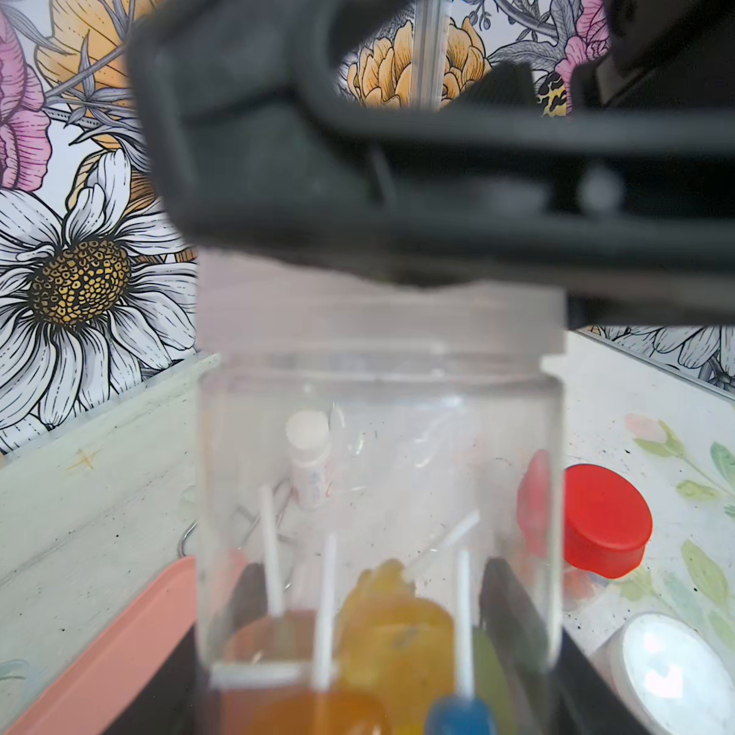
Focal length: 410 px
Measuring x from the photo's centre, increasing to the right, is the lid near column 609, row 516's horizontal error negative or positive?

Positive.

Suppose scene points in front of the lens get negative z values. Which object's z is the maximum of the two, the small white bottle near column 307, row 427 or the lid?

The small white bottle.

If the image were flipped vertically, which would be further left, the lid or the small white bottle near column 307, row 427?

The small white bottle.

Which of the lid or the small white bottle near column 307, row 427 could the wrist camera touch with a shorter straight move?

The small white bottle.

